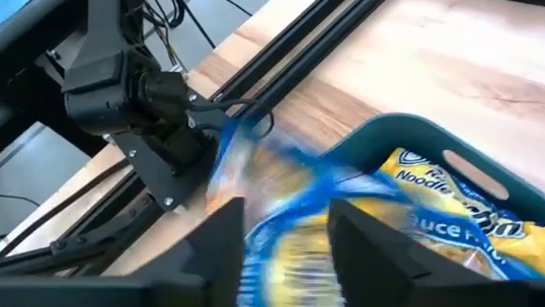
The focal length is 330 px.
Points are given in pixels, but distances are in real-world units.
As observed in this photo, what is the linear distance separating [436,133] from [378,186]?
57mm

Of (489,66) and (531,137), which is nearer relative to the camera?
(531,137)

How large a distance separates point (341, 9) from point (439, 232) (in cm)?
35.5

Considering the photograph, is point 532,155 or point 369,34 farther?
point 369,34

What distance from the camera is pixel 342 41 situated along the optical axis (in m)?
0.425

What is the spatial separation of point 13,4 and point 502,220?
71.0cm

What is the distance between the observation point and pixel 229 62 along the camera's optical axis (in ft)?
1.526

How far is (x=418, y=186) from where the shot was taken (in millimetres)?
201

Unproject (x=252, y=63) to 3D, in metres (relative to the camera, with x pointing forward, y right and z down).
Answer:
(0.429, -0.026, -0.118)

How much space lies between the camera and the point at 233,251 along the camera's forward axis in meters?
0.079

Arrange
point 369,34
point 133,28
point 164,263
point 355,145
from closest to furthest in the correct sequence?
1. point 164,263
2. point 355,145
3. point 133,28
4. point 369,34

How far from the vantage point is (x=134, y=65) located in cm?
26.3

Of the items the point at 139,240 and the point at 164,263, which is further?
the point at 139,240

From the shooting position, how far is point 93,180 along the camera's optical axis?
410 mm

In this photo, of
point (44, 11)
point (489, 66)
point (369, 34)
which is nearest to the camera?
point (489, 66)

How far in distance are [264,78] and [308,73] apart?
0.055 m

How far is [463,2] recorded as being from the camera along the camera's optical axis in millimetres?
391

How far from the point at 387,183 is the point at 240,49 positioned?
1.100 feet

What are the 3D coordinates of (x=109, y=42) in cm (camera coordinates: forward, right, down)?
(26.4, -13.4, -9.2)

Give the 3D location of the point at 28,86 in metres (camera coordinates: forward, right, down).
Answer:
(0.534, -0.414, -0.114)

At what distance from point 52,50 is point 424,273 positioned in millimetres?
654

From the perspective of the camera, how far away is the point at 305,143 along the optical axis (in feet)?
1.160

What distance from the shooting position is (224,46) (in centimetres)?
49.5
